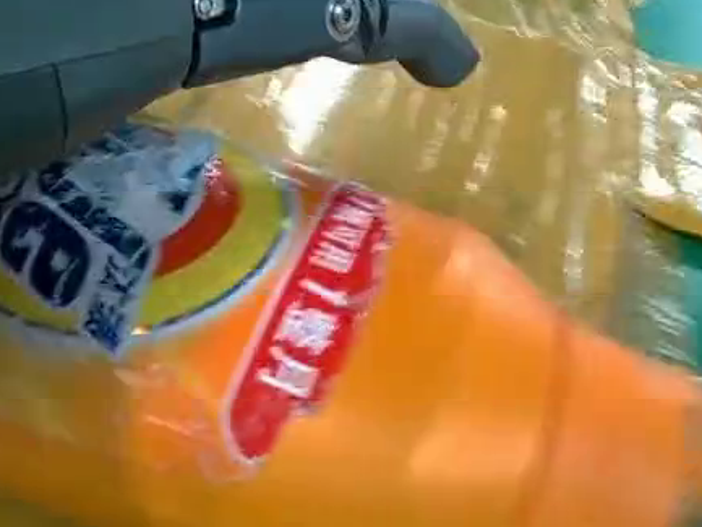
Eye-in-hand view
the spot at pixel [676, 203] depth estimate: 27.2 cm
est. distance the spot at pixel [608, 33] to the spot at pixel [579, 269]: 16.9 cm
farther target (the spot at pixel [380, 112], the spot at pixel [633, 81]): The spot at pixel [633, 81]
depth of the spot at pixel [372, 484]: 11.8 cm
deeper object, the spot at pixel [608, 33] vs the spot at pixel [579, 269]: The spot at pixel [608, 33]
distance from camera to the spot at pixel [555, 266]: 23.7 cm
